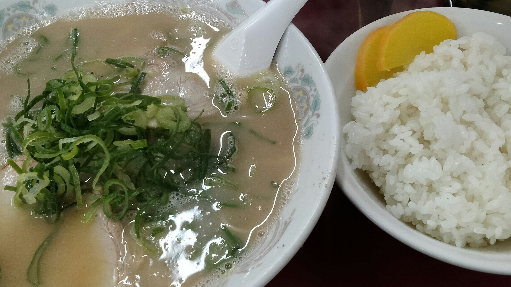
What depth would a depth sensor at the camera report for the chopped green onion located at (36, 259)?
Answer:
256 mm
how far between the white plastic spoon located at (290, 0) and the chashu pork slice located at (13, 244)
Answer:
170 mm
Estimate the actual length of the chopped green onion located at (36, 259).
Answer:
25 mm
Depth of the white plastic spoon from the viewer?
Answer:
302 mm
